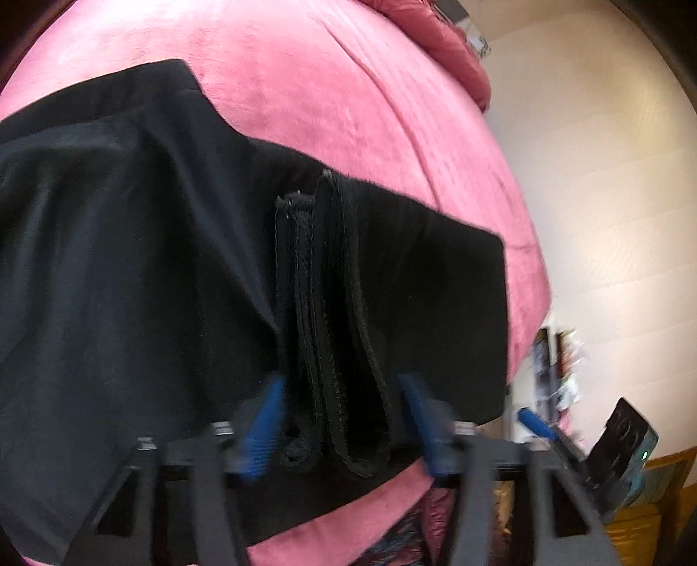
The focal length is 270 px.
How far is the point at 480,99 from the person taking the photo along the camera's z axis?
38.57 inches

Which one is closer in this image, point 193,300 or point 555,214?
point 193,300

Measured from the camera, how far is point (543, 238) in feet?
4.600

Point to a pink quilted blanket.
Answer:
(440, 39)

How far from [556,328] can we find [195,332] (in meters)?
2.008

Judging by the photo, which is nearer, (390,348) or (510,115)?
(390,348)

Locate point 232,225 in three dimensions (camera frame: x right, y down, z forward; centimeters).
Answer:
(-5.5, -3.9, 12.3)

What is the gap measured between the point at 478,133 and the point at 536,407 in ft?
5.456

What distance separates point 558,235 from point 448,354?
6.006ft

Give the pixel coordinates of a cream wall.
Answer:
[587, 173]

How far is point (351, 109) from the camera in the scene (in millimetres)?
220

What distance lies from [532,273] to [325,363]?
2.713 ft

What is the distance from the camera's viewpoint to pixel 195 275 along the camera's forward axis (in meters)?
0.111

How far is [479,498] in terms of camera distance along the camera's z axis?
0.041 meters

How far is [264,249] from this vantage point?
0.133 meters

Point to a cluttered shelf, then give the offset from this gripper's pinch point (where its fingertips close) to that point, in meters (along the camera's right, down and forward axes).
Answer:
(562, 370), offset (1.383, 0.387, 1.084)

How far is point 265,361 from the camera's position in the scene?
12.6cm

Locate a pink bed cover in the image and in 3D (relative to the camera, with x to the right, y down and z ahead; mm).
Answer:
(348, 96), at (8, -223, 224)

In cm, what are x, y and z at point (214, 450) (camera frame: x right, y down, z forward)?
(-3.5, 4.0, 5.9)

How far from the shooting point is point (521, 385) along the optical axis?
56.45 inches

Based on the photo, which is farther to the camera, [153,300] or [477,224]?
[477,224]
